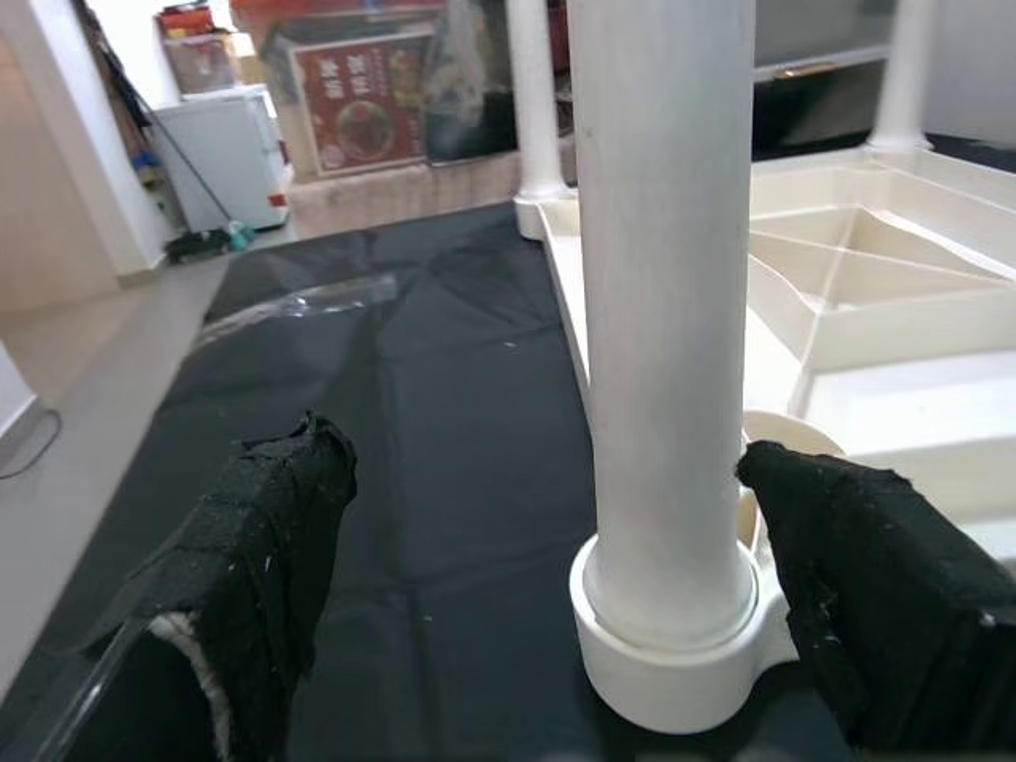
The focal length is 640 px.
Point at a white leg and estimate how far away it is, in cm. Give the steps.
Position in the image: (534, 88)
Endpoints: (516, 119), (556, 117)
Size in the image = sqrt((556 - 516)^2 + (119 - 117)^2) = 40 px
Physical size: about 3.7 cm
Depth = focal length * physical size / size in the image = 640 * 3.7 / 40 = 59.2 cm
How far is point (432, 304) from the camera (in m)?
0.49
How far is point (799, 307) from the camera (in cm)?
34.0
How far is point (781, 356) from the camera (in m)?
0.34
